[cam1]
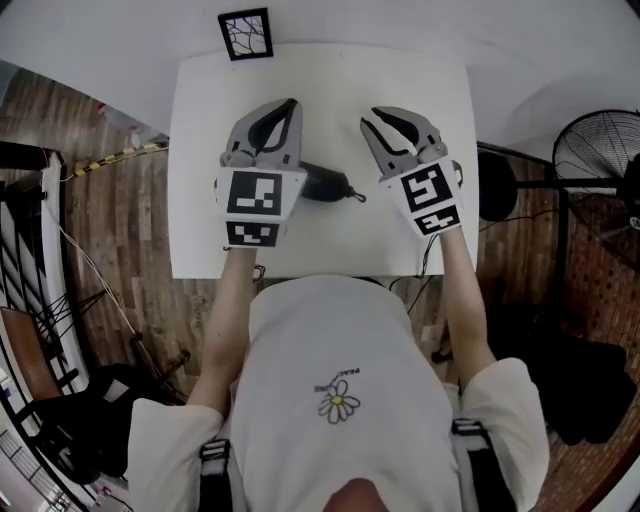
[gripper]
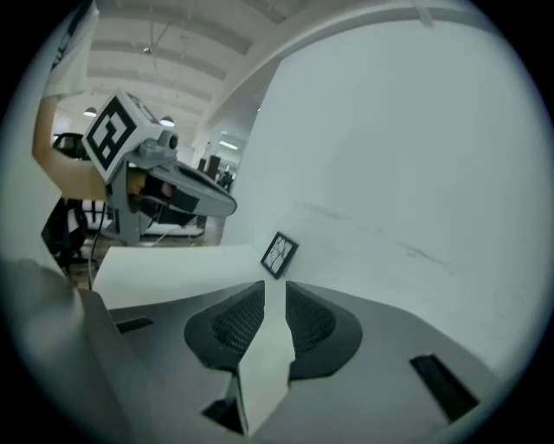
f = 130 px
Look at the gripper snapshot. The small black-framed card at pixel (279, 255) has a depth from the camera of 47.6 centimeters.
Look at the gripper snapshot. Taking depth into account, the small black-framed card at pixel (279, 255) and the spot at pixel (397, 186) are 42.4 centimeters apart.
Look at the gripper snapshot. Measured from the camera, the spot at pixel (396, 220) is 24.6 centimeters away.
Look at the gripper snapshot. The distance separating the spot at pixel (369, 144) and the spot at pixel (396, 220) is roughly 22.2 centimeters.
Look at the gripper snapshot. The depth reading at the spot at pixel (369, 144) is 29.6 centimeters.
